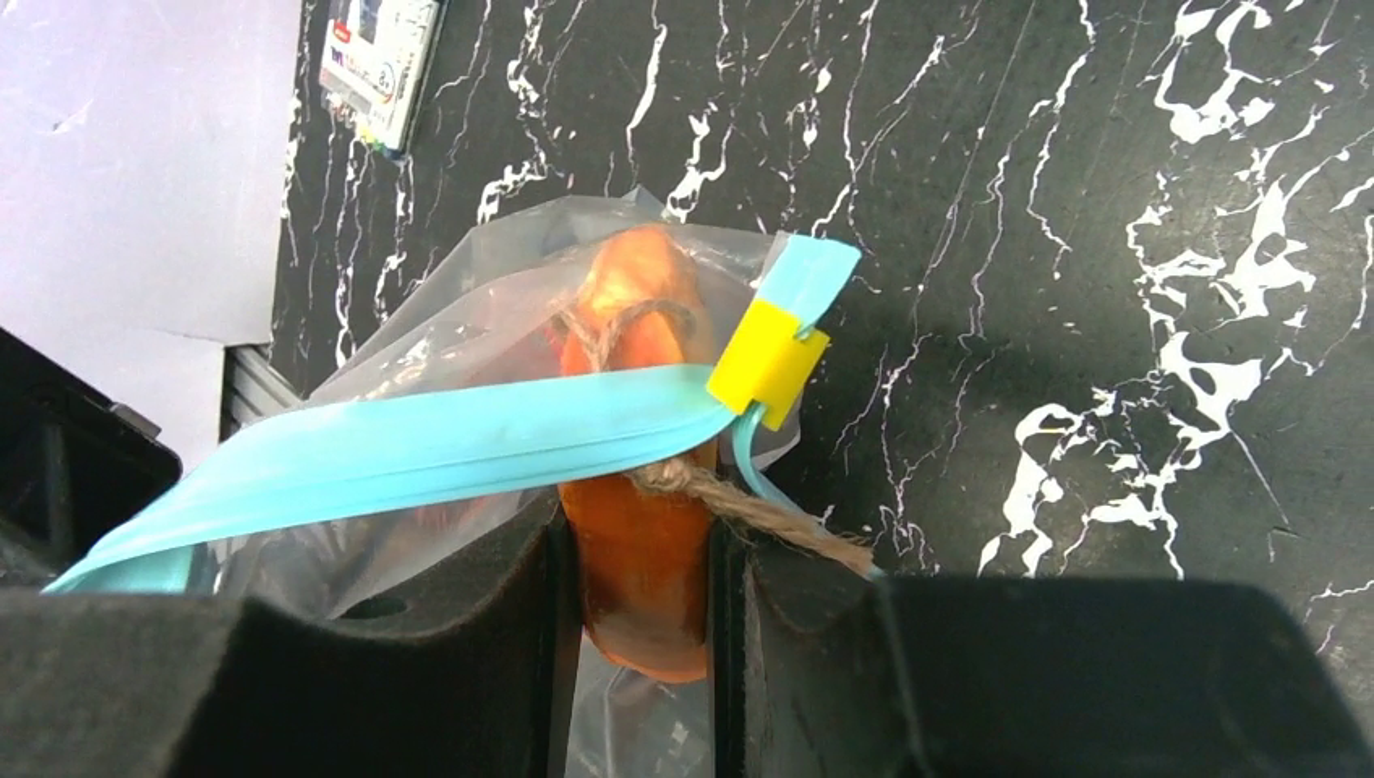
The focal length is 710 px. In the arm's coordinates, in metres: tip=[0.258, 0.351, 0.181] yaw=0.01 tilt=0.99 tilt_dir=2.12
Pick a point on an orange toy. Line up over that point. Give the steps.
Orange toy: at (642, 534)
Spot straight below the gripper: (914, 413)
Gap right in the image ≈ 0.019 m (measured in the arm's xy plane; from this camera angle, the point appears left of the landing spot)
Gap up in the image ≈ -0.003 m
Image right, in the arm's axes = (cos(yaw), sin(yaw)) = (cos(0.01), sin(0.01)) = (1.000, 0.010)
Image up, in the arm's axes = (-sin(yaw), cos(yaw)) = (-0.010, 1.000)
Move = gap right * image right + gap up * image up = 0.019 * (1.000, 0.010) + (-0.003) * (-0.010, 1.000) = (0.019, -0.003) m
New position = tip + move = (0.258, 0.351) + (0.019, -0.003) = (0.277, 0.348) m
Distance to move = sqrt(0.019^2 + (-0.003)^2) = 0.019 m
Lined up already (within 0.02 m)? 0.019 < 0.02, so yes
